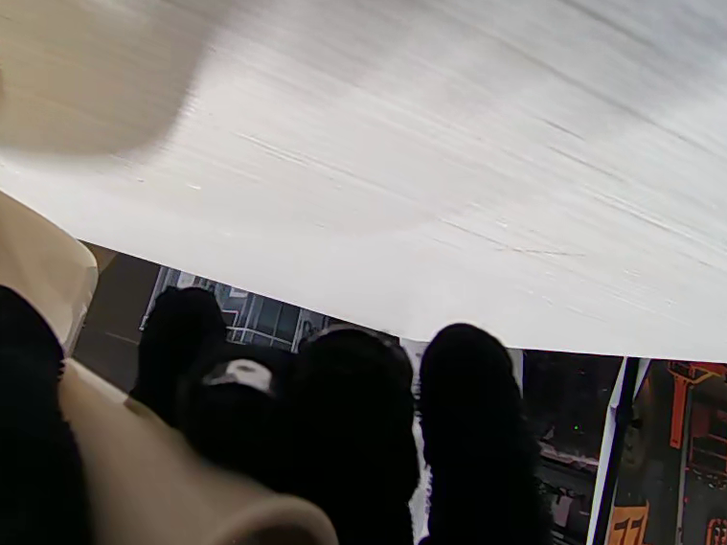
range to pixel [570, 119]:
15.5 cm.
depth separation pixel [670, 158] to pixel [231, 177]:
8.9 cm.
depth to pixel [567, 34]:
12.4 cm.
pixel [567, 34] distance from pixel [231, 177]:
17.1 cm.
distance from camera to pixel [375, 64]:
14.6 cm.
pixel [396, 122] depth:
17.4 cm.
